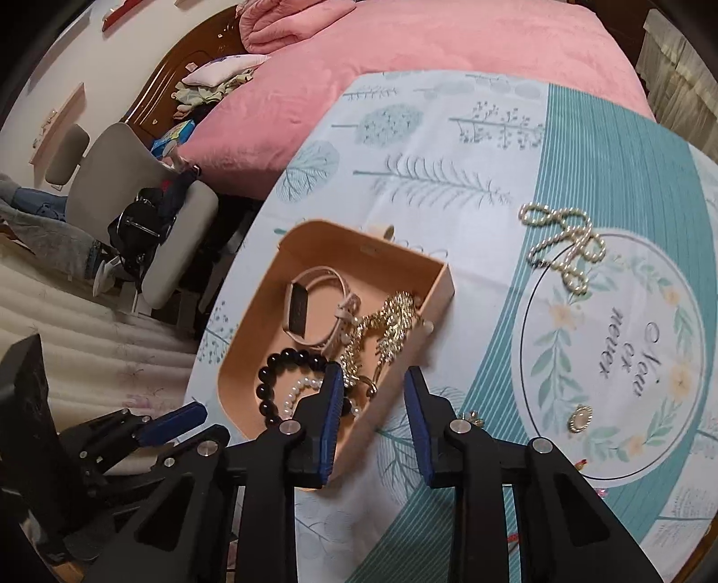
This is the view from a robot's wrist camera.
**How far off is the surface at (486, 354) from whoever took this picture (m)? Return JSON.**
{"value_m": 0.180}

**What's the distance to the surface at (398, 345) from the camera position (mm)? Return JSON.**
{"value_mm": 163}

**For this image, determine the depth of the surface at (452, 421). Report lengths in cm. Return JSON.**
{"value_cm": 8.0}

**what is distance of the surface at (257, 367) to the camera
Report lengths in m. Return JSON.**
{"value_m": 0.243}

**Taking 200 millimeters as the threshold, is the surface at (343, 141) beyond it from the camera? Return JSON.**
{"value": true}

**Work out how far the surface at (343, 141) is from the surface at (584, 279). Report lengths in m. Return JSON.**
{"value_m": 0.302}

